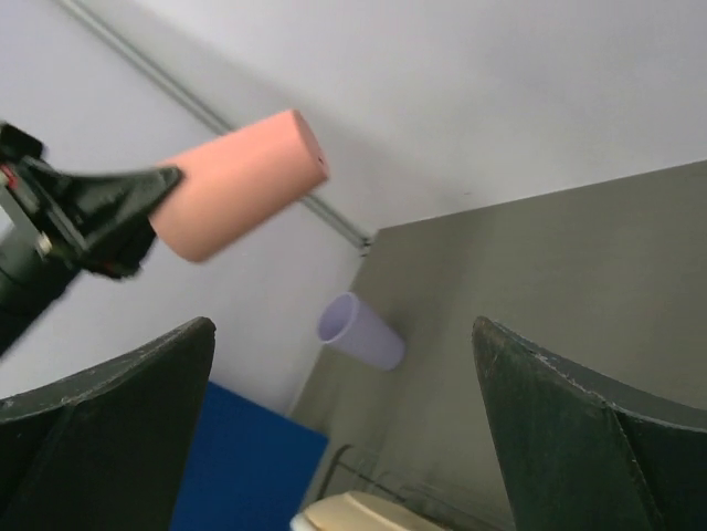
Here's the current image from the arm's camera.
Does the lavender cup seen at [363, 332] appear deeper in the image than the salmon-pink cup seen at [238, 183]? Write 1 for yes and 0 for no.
1

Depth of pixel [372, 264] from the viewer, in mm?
912 mm

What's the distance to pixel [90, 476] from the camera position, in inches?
3.1 in

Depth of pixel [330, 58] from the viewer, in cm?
60.9 cm

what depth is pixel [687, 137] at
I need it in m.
0.492 m

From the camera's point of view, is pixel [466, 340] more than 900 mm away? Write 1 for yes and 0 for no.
0

